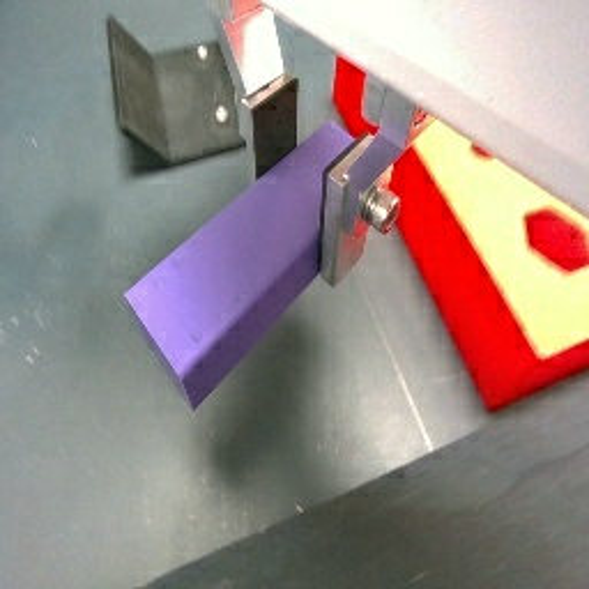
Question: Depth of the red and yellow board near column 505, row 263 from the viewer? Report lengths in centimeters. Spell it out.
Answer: eighteen centimetres

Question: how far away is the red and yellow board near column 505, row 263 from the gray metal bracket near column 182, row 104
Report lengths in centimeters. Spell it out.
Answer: twenty-six centimetres

